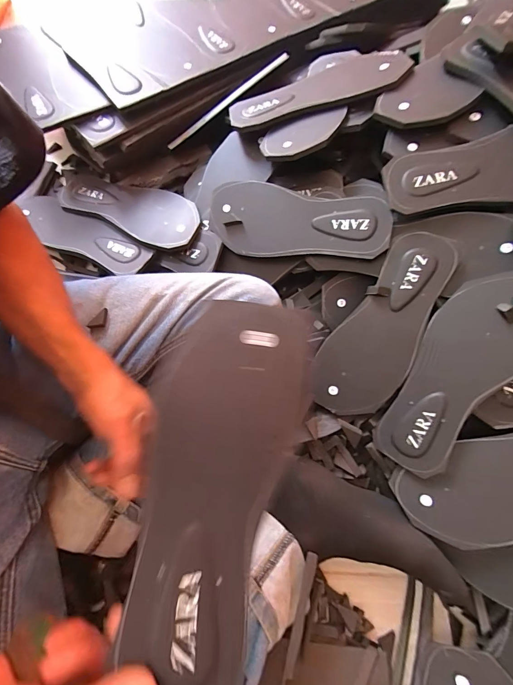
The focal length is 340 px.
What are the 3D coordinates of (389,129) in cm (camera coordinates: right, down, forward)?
(17.0, -27.8, 43.2)

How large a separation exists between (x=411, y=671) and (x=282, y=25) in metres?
0.925

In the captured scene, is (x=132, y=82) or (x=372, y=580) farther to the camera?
(x=132, y=82)

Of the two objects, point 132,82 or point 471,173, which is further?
point 132,82

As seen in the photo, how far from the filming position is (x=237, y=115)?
1.624 feet

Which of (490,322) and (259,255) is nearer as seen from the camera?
(490,322)

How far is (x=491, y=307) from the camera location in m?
0.393

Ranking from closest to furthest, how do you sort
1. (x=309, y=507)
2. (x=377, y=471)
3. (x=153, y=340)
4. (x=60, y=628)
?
(x=60, y=628), (x=153, y=340), (x=309, y=507), (x=377, y=471)

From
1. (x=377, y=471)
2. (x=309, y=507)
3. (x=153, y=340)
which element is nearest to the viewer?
(x=153, y=340)

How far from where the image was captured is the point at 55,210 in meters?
0.510

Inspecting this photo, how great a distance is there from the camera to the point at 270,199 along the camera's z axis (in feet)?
1.522

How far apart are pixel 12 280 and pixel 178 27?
1.813 feet

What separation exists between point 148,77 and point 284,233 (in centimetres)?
33.8

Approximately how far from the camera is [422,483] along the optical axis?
0.417 metres

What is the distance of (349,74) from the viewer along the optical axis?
0.463 metres

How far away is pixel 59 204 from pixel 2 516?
45.0 centimetres

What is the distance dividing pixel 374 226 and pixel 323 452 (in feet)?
0.961

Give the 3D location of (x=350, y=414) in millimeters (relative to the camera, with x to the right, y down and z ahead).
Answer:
(116, 88, 444)

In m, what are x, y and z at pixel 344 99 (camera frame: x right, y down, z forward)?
(0.116, -0.330, 0.444)

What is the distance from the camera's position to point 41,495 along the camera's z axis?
13.65 inches

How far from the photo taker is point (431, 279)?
0.415m

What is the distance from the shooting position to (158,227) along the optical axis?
0.492m

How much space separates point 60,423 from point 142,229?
304 mm
